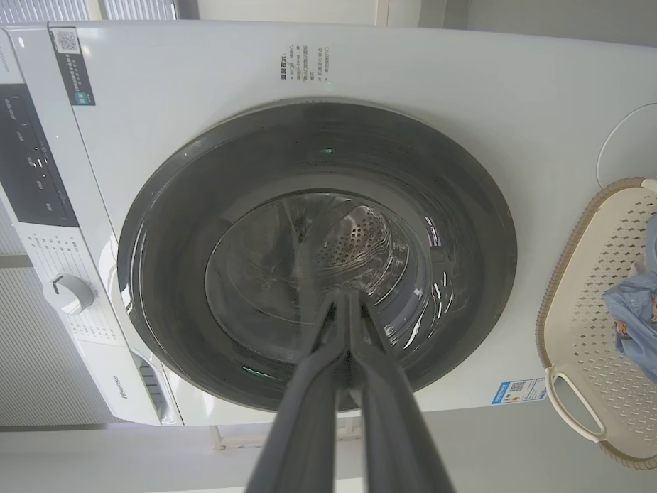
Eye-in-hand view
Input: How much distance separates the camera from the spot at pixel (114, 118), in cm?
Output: 36.7 cm
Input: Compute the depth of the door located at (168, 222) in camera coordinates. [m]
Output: 0.375 m
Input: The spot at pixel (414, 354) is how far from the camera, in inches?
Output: 20.5 in
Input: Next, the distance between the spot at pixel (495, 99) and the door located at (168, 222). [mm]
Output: 378 mm
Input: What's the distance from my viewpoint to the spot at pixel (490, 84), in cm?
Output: 37.6 cm
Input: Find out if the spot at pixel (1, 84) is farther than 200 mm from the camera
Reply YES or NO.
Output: YES
